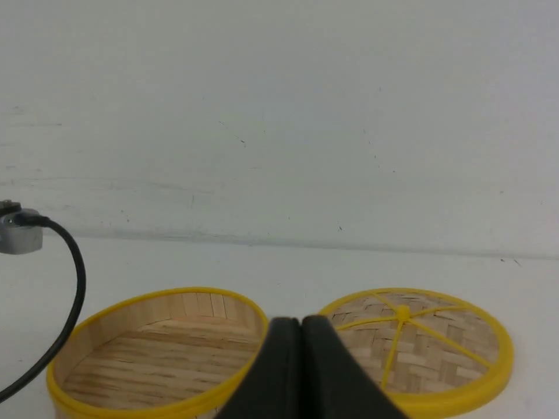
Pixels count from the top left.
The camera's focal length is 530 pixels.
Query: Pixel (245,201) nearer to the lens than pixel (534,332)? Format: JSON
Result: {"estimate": false}
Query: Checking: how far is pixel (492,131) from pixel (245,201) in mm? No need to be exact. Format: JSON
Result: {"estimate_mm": 329}
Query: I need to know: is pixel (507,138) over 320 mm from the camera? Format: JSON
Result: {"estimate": true}
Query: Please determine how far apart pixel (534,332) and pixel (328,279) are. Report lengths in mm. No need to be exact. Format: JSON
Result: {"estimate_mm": 230}
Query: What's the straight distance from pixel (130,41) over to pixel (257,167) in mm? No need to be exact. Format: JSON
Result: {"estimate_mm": 233}
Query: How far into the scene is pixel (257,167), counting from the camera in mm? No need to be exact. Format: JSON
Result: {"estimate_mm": 719}
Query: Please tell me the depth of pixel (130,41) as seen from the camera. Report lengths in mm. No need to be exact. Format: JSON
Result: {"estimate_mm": 686}
